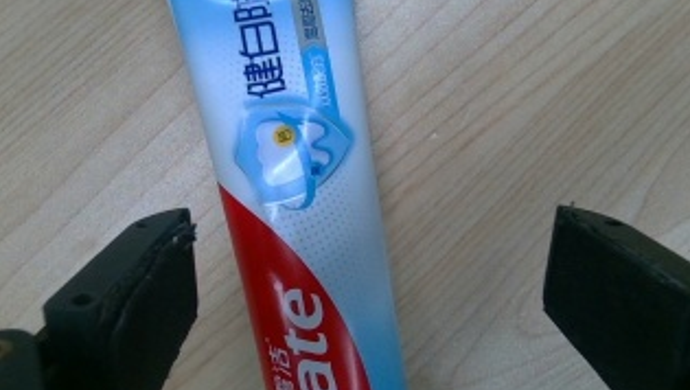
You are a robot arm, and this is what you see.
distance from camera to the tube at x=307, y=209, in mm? 123 mm
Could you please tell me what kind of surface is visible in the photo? A light wood-grain surface
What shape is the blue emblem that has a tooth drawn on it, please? Roughly a shield shape
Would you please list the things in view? A toothpaste tube lies on a wood-grain surface, with two black gripper fingers at the sides.
